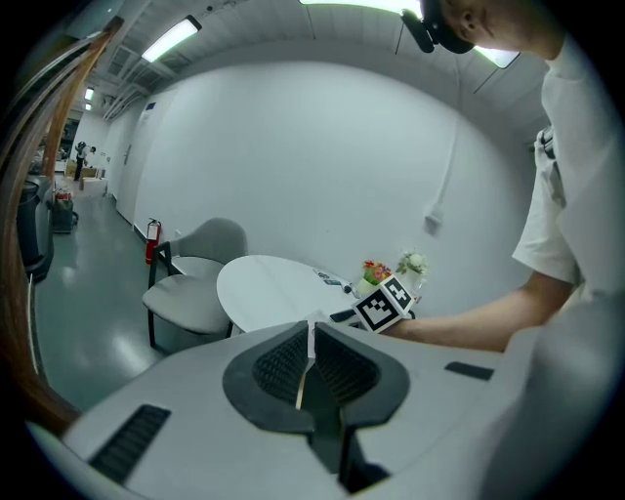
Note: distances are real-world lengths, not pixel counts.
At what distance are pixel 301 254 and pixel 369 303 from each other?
0.675 m

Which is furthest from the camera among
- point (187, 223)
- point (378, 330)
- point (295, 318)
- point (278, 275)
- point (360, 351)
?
point (187, 223)

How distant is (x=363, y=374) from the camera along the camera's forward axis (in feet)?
0.185

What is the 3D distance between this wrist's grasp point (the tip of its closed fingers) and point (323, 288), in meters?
0.549

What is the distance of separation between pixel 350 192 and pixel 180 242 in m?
0.996

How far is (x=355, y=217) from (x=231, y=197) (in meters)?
0.820

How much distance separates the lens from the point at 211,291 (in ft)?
2.356

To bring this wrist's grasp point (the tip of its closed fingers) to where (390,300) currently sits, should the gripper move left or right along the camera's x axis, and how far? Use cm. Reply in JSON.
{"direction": "right", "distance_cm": 11.2}

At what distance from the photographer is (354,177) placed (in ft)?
2.487

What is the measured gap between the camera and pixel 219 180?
0.914 meters

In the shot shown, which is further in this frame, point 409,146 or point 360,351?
point 409,146

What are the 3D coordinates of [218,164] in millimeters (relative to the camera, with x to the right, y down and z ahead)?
(-692, -629, 900)

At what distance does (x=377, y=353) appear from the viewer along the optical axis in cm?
6.0

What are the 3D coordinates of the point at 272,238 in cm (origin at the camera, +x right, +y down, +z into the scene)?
(-23.8, -6.4, 89.4)

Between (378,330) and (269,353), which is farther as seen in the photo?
(378,330)

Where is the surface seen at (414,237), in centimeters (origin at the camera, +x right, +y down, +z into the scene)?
(59.2, -6.5, 74.7)

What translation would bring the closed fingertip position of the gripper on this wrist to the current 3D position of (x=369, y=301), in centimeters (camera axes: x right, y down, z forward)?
(8.6, 3.1, 11.2)

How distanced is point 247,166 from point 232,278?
79.4cm

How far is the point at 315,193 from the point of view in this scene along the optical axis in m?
0.810

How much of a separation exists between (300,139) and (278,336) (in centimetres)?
100.2

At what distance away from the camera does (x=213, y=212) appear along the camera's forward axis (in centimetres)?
95.7

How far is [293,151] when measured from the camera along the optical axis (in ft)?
2.604

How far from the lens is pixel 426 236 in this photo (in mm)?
733

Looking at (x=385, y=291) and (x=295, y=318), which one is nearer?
(x=385, y=291)

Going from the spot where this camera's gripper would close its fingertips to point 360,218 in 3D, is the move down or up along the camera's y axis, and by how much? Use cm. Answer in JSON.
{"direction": "up", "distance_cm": 22.5}

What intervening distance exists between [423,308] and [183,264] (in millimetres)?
1957

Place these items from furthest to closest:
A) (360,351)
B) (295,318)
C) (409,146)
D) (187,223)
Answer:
(187,223)
(409,146)
(295,318)
(360,351)
